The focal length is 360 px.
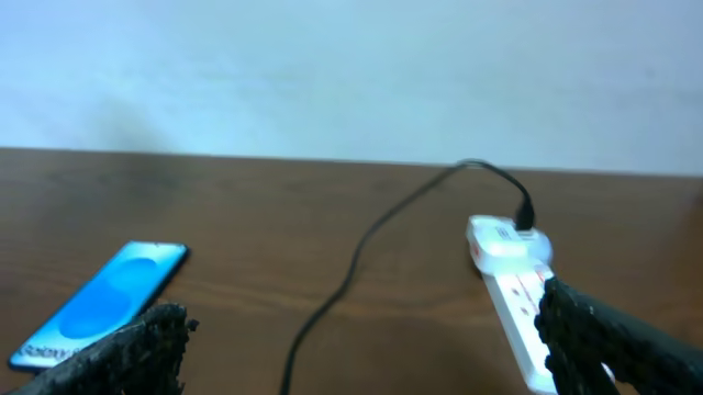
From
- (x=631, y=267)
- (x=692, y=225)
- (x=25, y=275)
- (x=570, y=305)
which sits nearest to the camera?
(x=570, y=305)

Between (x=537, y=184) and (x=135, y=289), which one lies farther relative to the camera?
(x=537, y=184)

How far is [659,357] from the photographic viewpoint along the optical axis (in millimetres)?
60

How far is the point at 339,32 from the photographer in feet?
1.758

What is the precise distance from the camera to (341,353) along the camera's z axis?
291mm

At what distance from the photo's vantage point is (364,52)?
0.546m

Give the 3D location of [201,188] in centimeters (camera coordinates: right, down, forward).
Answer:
(-21.9, -1.2, 53.2)

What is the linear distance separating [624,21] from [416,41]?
293 mm

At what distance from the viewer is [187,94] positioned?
60.1 centimetres

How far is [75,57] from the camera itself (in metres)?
0.587

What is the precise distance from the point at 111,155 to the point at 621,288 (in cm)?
77.0

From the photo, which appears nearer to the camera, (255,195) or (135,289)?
(135,289)

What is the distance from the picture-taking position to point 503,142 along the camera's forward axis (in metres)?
0.599

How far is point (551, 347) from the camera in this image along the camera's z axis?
86mm

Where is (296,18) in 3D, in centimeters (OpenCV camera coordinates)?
(-7.8, -26.6, 53.1)

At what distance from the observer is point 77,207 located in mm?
476

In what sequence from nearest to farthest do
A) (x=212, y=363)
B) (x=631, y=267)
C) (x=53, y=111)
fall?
(x=212, y=363), (x=631, y=267), (x=53, y=111)

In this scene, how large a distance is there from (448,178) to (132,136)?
0.567 metres

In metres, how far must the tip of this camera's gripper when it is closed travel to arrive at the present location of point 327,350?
0.220

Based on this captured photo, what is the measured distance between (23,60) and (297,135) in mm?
477

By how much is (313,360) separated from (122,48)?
0.580 metres

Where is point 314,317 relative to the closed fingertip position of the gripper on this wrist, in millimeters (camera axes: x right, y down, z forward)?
(-30, 76, 229)

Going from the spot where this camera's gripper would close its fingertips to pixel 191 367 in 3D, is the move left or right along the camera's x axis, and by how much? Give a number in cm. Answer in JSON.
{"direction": "left", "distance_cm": 12.3}

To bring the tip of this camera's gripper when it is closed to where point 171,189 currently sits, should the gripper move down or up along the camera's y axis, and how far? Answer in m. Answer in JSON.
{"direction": "up", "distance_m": 0.045}

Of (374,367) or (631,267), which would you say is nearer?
(374,367)

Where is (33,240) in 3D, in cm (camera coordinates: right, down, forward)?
(-36.8, 5.3, 41.2)

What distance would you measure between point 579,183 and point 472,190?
0.184 m
